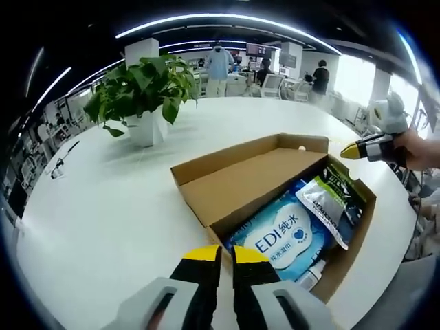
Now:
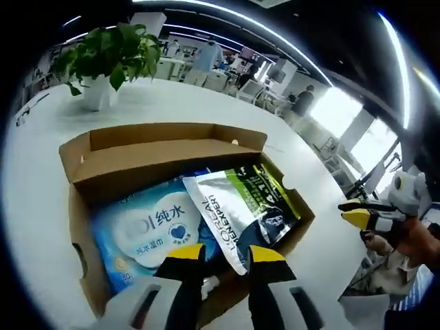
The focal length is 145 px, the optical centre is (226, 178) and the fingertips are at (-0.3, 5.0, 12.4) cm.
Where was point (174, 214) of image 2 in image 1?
[292, 222]
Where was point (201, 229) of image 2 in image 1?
[311, 227]
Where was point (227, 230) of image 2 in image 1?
[330, 222]
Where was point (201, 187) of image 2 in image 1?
[307, 196]
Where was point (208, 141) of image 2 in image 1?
[280, 152]
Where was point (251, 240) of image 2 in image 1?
[345, 225]
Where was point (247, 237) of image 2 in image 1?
[343, 224]
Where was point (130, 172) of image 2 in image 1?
[255, 201]
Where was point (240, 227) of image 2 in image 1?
[337, 218]
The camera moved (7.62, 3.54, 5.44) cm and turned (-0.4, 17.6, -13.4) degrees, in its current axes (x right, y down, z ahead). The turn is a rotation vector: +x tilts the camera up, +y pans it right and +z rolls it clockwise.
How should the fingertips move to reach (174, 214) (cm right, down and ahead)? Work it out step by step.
Match in image 1: (292, 222)
Lens distortion: too large to triangulate
Estimated depth: about 15.3 cm
Right of the camera: about -5.9 cm
Down from the camera: about 4.1 cm
From the fingertips = (right, down, depth) - fingertips = (-5.9, 4.1, 15.3) - (-0.3, 5.0, 12.4) = (-5.6, -0.9, 2.9) cm
Between the fingers? no
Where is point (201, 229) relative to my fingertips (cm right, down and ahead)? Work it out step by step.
Match in image 1: (311, 227)
Lens distortion: too large to triangulate
Estimated depth: about 15.4 cm
Right of the camera: about -2.8 cm
Down from the camera: about 5.7 cm
From the fingertips = (right, down, depth) - fingertips = (-2.8, 5.7, 15.4) - (-0.3, 5.0, 12.4) = (-2.5, 0.7, 3.0) cm
Between the fingers? no
